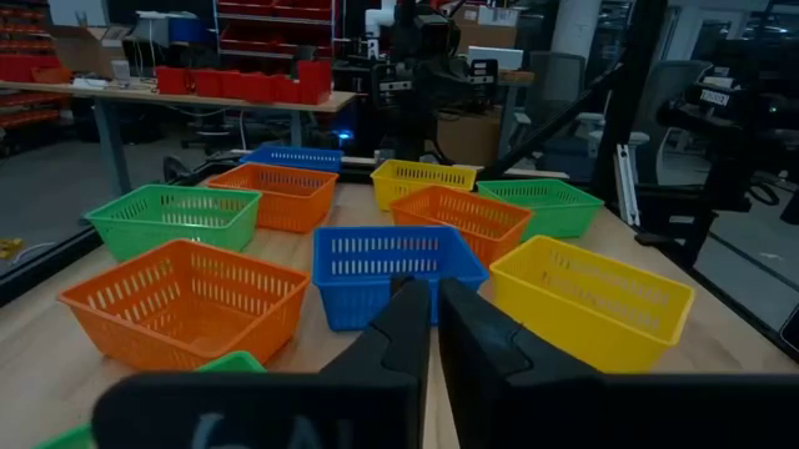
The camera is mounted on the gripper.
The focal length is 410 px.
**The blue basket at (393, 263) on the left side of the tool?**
Yep

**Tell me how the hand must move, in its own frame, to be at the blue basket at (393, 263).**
Left: 2.1 cm, then down: 14.3 cm, then forward: 33.2 cm

